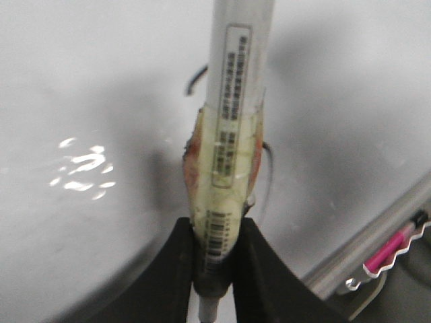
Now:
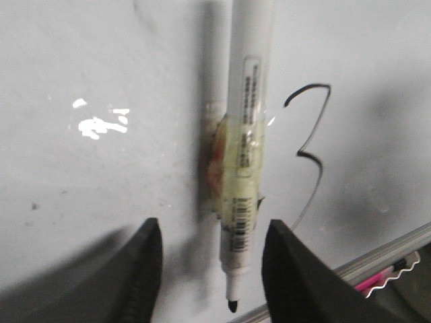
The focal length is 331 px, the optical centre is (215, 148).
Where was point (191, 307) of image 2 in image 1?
out of view
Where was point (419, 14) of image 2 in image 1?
out of view
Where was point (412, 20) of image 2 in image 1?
out of view
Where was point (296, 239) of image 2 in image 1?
on the gripper
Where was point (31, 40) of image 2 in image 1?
out of view
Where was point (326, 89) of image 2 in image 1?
hidden
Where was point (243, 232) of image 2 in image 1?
moved
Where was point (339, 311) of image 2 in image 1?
on the gripper
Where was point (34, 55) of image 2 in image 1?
out of view
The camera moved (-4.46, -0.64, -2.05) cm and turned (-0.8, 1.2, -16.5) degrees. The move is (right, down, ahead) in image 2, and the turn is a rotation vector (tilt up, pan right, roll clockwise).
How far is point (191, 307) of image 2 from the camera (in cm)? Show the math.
Same point in image 1: out of view, so can't triangulate
Depth by eye ≈ 15.6 cm
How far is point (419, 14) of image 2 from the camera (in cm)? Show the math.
Same point in image 1: out of view, so can't triangulate
Depth by eye ≈ 21.0 cm
